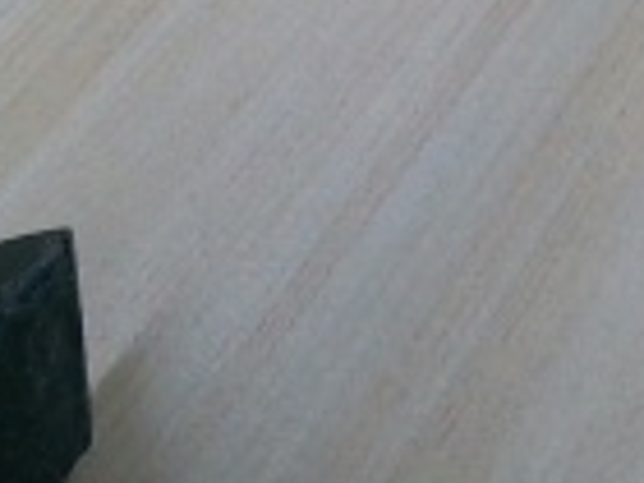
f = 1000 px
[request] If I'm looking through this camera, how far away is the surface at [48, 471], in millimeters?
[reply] Looks like 83 mm.
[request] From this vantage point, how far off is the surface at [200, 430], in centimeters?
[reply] About 10.6 cm.
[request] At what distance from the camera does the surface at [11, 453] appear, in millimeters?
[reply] Looks like 77 mm.
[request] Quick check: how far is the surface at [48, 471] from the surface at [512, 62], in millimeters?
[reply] About 75 mm apart.
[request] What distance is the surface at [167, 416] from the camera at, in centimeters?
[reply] 10.7 cm.
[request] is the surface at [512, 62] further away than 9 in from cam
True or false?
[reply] False.
